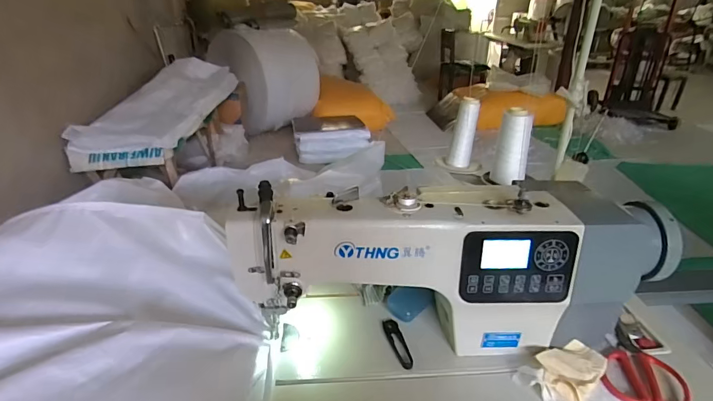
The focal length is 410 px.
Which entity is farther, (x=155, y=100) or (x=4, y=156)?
(x=155, y=100)

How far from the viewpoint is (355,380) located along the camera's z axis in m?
0.565

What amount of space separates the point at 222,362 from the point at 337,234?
0.803 feet

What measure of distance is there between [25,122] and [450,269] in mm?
2094

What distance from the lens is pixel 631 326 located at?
672 millimetres

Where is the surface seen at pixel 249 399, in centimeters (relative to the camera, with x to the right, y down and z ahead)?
(-13.9, 25.8, 52.8)

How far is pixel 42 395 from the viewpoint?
460 millimetres

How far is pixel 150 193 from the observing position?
1492 mm

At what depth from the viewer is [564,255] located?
52.9 centimetres

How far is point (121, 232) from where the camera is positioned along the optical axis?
72.2 cm

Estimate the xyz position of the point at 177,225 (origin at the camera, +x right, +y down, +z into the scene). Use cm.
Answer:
(-31.1, 4.4, 70.8)

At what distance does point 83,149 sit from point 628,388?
237.3 centimetres

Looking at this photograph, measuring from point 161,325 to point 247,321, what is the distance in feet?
0.416

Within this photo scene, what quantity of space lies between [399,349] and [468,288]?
6.04 inches

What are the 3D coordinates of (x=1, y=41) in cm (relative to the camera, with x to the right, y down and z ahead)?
(-145.1, -64.8, 166.0)

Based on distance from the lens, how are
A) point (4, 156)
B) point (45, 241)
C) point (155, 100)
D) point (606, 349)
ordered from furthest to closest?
point (155, 100) > point (4, 156) > point (45, 241) > point (606, 349)

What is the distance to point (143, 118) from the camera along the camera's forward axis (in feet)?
7.398

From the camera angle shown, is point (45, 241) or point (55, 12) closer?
point (45, 241)

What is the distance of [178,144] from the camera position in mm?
2214

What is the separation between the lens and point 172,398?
501 mm

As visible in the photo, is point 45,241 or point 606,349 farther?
point 45,241

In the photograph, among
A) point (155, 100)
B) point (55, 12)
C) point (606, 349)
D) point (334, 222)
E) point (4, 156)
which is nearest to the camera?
point (334, 222)

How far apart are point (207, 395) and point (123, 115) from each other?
2.170 meters
